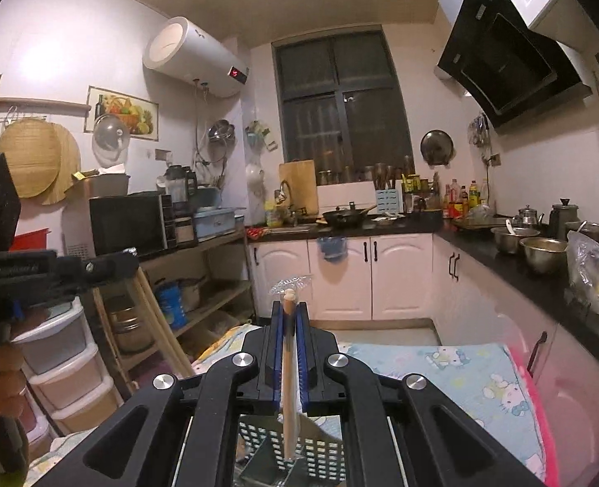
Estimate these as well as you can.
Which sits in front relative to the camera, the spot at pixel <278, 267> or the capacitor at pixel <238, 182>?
not in view
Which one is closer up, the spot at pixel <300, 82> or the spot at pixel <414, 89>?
the spot at pixel <414, 89>
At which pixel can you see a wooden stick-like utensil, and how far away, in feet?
<289, 389>, 0.4 ft
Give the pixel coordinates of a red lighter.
red lighter not visible
